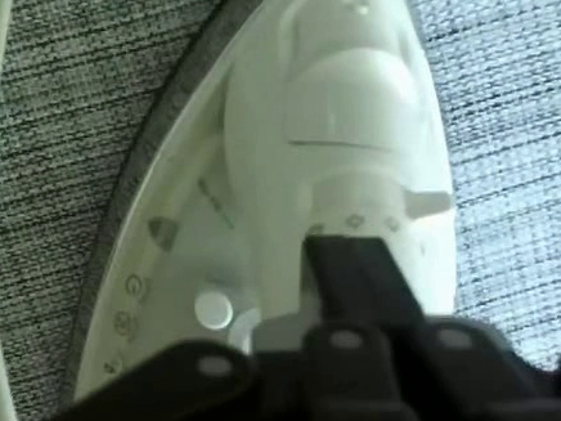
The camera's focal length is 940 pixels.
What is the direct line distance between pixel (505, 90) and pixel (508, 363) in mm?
Close to 185 mm.
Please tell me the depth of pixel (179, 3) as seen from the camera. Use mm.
Estimated at 275 mm.
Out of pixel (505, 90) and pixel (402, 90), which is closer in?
Pixel (402, 90) is nearer.
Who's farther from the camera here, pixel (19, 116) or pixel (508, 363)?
It's pixel (19, 116).
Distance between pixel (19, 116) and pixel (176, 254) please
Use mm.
Estimated: 71 mm.
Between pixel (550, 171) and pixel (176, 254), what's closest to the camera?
Pixel (176, 254) is nearer.
